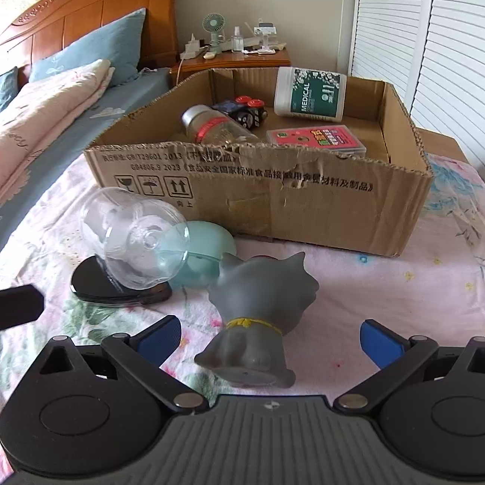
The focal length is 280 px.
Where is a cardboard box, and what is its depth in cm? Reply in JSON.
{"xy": [281, 201], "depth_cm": 17.5}
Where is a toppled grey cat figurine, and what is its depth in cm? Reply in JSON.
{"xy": [261, 317], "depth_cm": 13.1}
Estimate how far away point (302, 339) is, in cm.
16.1
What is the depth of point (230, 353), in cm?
11.5
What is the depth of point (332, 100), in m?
0.28
